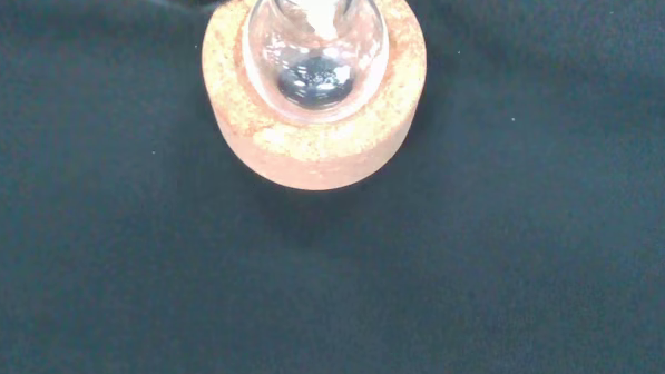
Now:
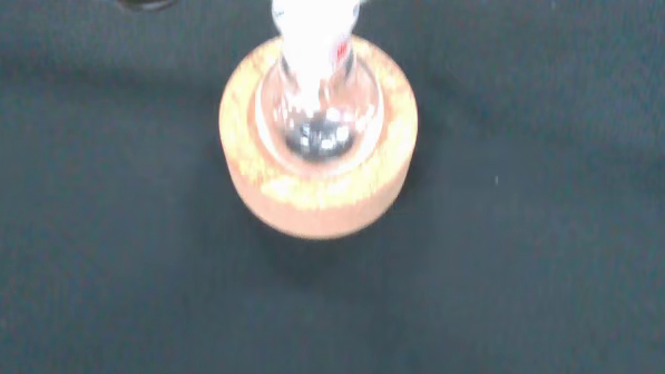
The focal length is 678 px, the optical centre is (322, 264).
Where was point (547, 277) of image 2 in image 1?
[568, 225]
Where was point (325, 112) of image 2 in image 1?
[322, 50]
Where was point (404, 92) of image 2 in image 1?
[410, 24]
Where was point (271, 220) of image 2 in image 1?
[266, 174]
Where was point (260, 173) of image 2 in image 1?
[251, 121]
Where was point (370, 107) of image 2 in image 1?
[373, 42]
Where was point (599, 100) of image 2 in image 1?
[621, 27]
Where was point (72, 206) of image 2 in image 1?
[46, 164]
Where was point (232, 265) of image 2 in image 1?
[225, 224]
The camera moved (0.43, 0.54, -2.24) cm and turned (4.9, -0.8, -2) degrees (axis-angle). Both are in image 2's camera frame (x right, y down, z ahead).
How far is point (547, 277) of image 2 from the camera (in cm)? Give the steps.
In image 1: (568, 225)
Lens distortion: small
Corrected for the turn = (568, 225) rotated by (-4.9, 0.8, 2) degrees = (579, 292)
Parallax in x = 579 - 547 = 32 px
Pixels from centre = 579 - 322 = 257 px
Depth = (focal length × move right - pixels from centre × move ahead) / parallax = (678 × 0.43 - 257 × (-2.24)) / 32 = (291.54 - (-575.68)) / 32 = 867.22 / 32 = 27.1 cm
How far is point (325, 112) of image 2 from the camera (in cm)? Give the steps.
In image 1: (322, 50)
Lens distortion: small
Corrected for the turn = (322, 50) rotated by (-4.9, 0.8, 2) degrees = (338, 112)
Parallax in x = 338 - 325 = 13 px
Pixels from centre = 338 - 322 = 16 px
Depth = (focal length × move right - pixels from centre × move ahead) / parallax = (678 × 0.43 - 16 × (-2.24)) / 13 = (291.54 - (-35.84)) / 13 = 327.38 / 13 = 25.2 cm
